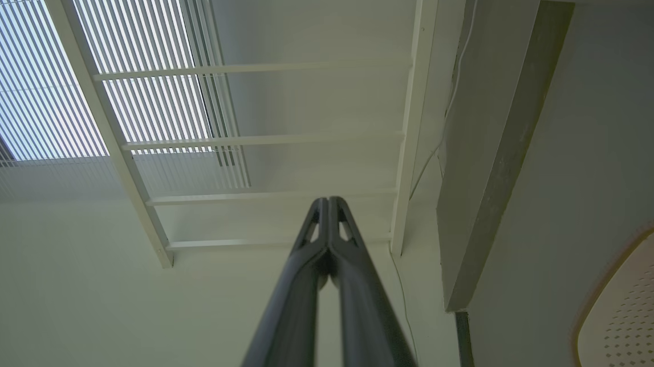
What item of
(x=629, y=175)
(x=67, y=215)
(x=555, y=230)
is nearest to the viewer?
(x=629, y=175)

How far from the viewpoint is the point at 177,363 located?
3.137 ft

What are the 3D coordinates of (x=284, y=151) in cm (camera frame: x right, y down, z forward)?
(-16.2, -12.5, 106.9)

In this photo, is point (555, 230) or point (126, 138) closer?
point (555, 230)

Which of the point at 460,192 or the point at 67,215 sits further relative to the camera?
the point at 67,215

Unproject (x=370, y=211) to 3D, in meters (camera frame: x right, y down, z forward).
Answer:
(0.168, 0.110, 1.073)

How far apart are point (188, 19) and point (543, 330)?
1192 mm

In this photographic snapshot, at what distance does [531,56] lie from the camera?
562 mm

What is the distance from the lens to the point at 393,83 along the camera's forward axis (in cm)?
95.3

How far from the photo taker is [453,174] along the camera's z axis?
3.019 feet

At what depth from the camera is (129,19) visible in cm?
72.8

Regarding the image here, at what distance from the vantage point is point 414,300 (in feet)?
3.30

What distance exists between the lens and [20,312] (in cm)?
100.5

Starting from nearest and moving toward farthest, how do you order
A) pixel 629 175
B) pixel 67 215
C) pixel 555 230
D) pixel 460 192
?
pixel 629 175 → pixel 555 230 → pixel 460 192 → pixel 67 215

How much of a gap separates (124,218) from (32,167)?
467 millimetres

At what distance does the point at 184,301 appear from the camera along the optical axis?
102.4 cm

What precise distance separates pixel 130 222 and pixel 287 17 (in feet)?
3.31

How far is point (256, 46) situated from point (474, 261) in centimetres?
96.2

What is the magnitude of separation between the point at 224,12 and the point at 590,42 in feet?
2.90

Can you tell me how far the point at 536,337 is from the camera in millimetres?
657

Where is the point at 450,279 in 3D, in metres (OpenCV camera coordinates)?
(0.426, 0.330, 0.963)

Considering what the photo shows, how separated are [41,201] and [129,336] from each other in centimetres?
74.8
